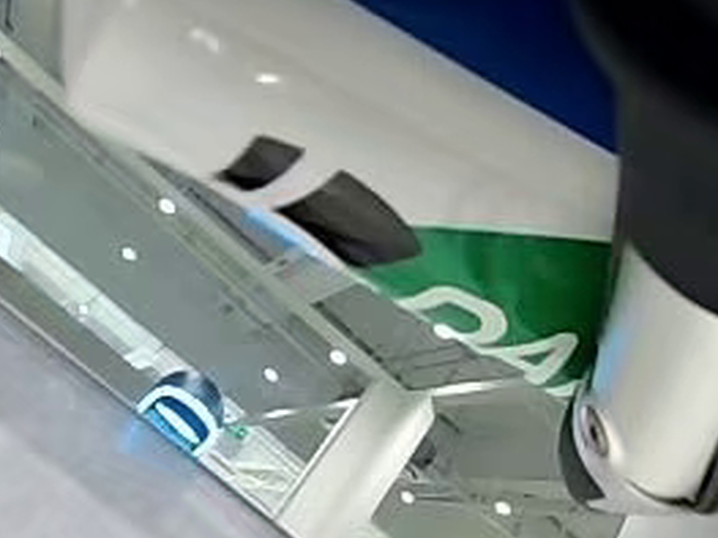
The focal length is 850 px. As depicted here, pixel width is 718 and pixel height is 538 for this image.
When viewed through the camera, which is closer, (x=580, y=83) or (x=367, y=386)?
(x=580, y=83)

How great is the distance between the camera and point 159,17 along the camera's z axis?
7.4cm

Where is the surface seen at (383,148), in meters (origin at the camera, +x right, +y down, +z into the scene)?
(0.002, -0.011, 0.080)

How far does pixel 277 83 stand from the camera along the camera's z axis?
77 mm

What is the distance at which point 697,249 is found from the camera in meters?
0.07

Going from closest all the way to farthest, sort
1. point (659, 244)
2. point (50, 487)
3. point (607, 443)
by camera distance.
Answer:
point (659, 244) → point (607, 443) → point (50, 487)

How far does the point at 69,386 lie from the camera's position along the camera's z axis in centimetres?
44.8

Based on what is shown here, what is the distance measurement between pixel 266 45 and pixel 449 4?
16 mm

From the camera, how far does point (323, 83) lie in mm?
77

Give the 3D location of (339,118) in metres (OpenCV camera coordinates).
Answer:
(-0.002, -0.014, 0.078)

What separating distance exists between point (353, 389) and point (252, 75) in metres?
0.43

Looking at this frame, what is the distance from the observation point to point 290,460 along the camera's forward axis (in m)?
0.48

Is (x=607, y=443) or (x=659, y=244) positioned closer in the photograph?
(x=659, y=244)

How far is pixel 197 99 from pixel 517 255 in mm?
34

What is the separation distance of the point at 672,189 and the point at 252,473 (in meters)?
0.43

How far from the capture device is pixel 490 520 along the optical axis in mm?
513

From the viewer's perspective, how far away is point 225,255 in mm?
485

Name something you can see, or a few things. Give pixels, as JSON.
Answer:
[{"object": "tube", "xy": [293, 121]}]
